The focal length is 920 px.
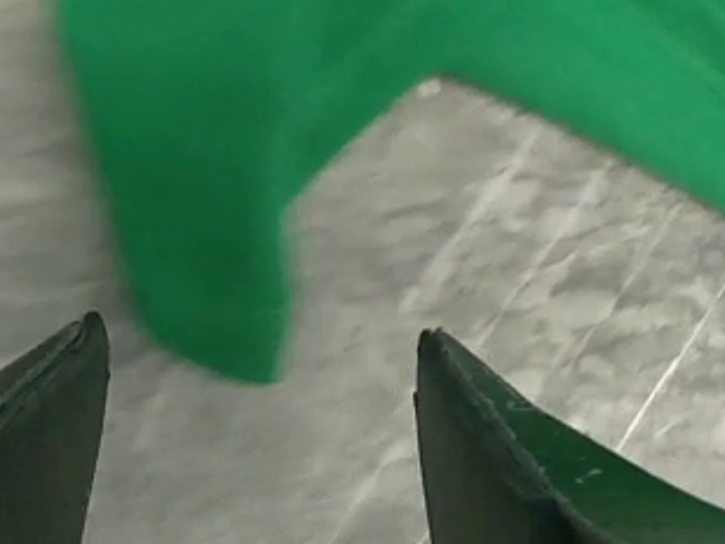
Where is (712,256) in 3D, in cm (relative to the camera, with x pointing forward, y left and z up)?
(30.7, -11.3, 0.5)

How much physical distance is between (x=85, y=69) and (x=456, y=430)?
0.343 ft

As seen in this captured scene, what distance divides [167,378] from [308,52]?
3.34 inches

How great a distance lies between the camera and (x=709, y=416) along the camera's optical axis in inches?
13.01

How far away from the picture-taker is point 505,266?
0.264 meters

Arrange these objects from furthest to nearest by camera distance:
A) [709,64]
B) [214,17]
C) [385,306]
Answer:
[709,64] > [385,306] > [214,17]

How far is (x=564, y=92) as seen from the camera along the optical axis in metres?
0.249

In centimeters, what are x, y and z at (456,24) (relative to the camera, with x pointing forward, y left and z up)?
(20.7, -2.1, 5.6)

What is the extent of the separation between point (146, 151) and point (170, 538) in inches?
4.15

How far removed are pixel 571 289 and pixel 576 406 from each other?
41mm

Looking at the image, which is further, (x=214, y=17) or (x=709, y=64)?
(x=709, y=64)

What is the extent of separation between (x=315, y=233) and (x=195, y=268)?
0.130ft

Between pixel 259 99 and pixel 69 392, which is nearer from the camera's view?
pixel 69 392

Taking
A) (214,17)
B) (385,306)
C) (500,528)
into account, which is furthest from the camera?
(385,306)

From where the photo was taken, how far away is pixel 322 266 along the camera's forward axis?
23.3 centimetres

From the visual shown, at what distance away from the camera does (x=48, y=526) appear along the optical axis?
0.390 feet

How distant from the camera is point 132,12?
173mm

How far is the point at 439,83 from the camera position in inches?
9.24

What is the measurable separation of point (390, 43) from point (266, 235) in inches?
2.07

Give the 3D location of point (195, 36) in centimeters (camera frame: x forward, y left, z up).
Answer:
(17.6, 3.3, 4.6)

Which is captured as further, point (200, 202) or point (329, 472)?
point (329, 472)

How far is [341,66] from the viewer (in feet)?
0.677

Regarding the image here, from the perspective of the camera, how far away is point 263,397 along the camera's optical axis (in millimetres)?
236
